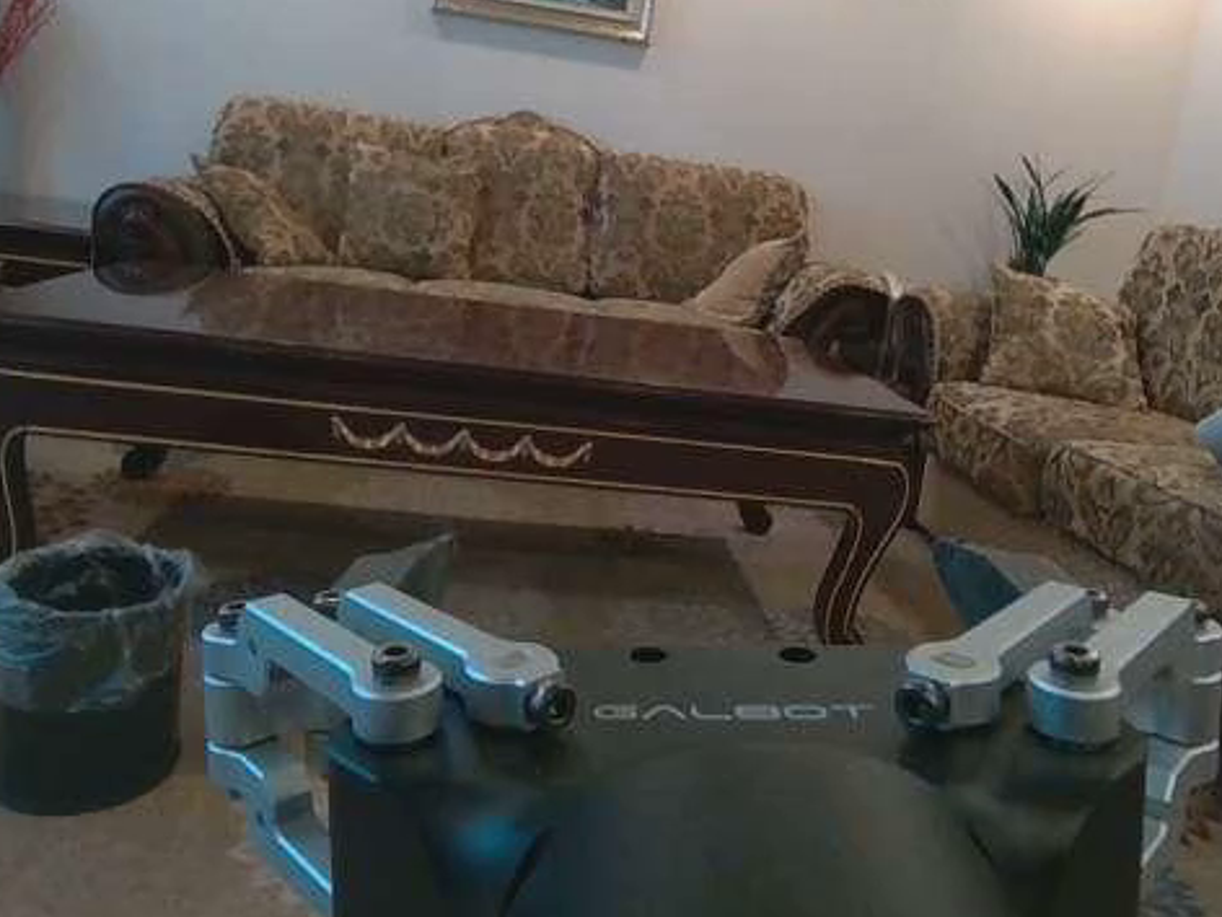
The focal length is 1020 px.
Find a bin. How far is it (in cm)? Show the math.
Pixel: (81, 669)
Opposite edges: (88, 812), (92, 535)
Apparent size = √((92 - 88)² + (812 - 535)²) = 277 px
Physical size ≈ 34.7 cm
Depth = focal length · physical size / apparent size = 1020 · 34.7 / 277 = 127.8 cm
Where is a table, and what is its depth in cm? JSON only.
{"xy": [431, 382], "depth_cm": 174.4}
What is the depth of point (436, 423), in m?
1.77
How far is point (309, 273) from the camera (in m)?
2.97
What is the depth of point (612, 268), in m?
3.51
